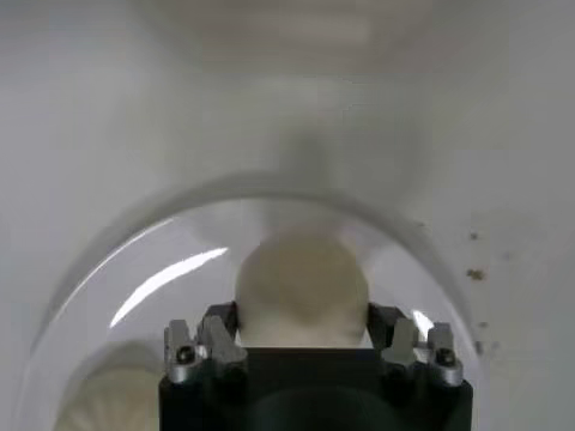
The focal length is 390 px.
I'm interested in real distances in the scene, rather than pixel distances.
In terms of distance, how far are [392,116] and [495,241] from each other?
129mm

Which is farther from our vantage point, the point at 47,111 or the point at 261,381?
the point at 47,111

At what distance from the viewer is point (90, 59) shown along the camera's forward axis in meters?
0.295

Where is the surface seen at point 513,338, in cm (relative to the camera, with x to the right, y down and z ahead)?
(17.9, 9.8, 31.0)

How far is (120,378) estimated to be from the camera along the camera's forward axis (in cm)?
26.2

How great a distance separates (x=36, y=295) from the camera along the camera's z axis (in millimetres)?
279

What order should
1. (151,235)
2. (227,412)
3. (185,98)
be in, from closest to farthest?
(227,412) → (151,235) → (185,98)

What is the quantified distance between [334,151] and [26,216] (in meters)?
0.234

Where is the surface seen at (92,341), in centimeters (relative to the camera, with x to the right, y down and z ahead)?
(-13.4, 8.7, 26.6)

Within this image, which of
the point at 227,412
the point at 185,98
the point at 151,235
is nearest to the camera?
the point at 227,412

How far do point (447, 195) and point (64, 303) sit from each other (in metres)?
0.291

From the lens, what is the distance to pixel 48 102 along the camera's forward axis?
29.0 cm

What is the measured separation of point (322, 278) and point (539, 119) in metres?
0.244

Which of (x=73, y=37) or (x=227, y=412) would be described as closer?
(x=227, y=412)

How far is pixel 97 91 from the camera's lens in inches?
11.55

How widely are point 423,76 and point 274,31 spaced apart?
124 millimetres

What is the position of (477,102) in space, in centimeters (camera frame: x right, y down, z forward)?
(15.5, -9.2, 32.1)

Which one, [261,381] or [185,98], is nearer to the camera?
[261,381]

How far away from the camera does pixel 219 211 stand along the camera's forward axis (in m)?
0.277

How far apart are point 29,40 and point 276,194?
0.219 meters

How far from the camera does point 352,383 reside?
14.6 centimetres

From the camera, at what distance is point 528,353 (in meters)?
0.311

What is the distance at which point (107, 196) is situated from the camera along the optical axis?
0.288 meters
